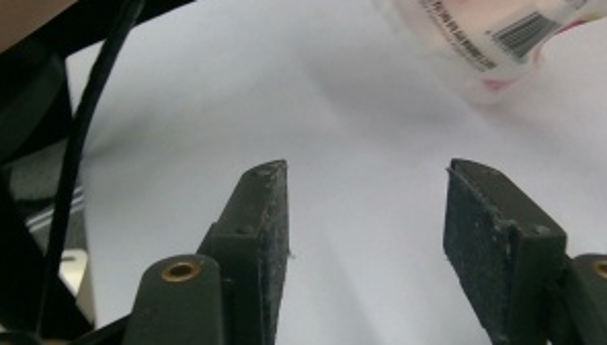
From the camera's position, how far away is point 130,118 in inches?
12.83

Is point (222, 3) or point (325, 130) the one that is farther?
point (222, 3)

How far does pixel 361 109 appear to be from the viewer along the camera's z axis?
0.272 m

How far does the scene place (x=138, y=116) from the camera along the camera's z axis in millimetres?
326

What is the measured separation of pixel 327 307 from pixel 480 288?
0.411 feet

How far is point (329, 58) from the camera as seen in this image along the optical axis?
1.024 feet

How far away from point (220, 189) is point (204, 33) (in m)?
0.168

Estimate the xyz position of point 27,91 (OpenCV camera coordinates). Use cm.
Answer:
(-14.0, -4.1, 23.6)

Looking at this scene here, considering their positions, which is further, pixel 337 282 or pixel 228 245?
pixel 337 282

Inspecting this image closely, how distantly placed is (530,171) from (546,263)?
165mm

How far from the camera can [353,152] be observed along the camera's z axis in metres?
0.253

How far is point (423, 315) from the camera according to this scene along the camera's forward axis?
186 mm

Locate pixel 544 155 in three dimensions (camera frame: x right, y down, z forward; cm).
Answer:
(12.3, -0.9, 22.0)

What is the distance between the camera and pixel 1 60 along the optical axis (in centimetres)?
24.3

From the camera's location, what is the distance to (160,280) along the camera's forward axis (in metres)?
0.070

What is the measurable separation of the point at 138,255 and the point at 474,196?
0.208 metres

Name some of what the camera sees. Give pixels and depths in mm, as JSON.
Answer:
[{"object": "pouch", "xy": [523, 27], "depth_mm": 170}]
